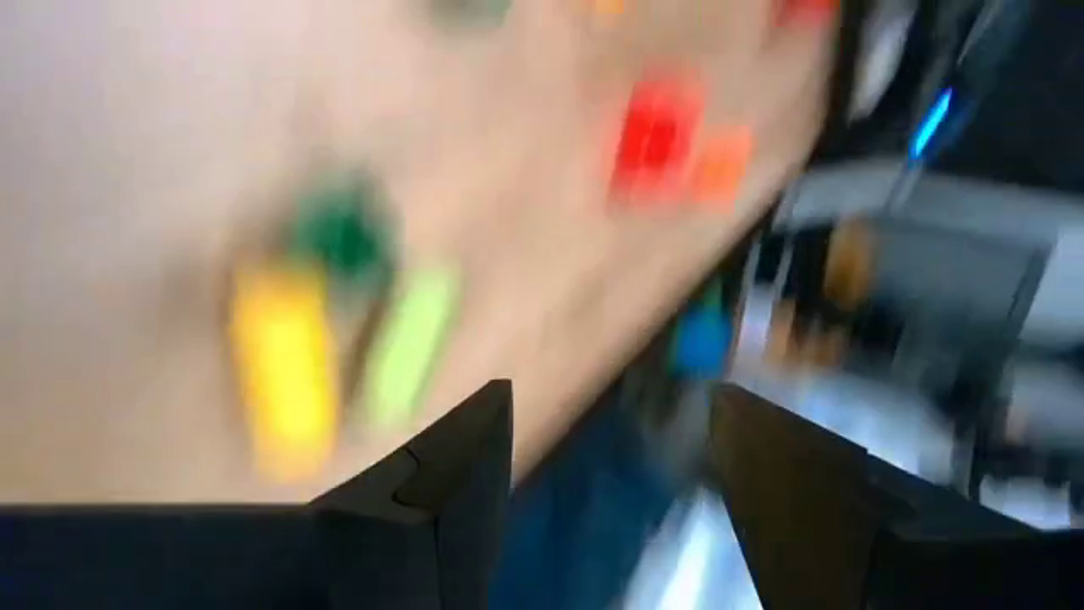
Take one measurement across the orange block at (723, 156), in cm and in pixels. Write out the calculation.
Actual size: about 6.6 cm
Endpoints: (708, 200), (734, 127)
Apparent size = sqrt((734 - 708)^2 + (200 - 127)^2) = 77 px
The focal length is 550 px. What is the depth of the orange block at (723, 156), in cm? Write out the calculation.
Distance = focal length * actual size / apparent size = 550 * 6.6 / 77 = 47.1 cm
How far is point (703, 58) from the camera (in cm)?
39.2
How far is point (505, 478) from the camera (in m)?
0.10
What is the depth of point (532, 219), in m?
0.31
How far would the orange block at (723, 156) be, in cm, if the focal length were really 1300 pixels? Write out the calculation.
Distance = focal length * actual size / apparent size = 1300 * 6.6 / 77 = 111.4 cm
